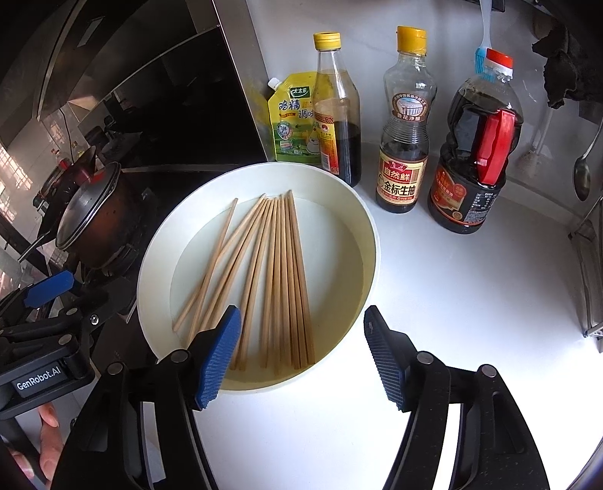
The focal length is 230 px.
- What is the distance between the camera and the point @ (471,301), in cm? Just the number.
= 23.6
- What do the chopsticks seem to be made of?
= They look like they are made of wood or bamboo.
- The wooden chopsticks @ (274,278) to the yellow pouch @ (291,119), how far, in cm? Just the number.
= 29.1
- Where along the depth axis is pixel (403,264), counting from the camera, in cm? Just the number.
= 28.6
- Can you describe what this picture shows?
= A gripper with blue pads reaches toward a round white basin of chopsticks on a kitchen counter, with bottles of dark liquid and a yellow pouch behind it and a pot on the stove at the left.
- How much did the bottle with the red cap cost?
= I can't tell its price from the photo.
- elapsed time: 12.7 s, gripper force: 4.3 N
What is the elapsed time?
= 12.7 s
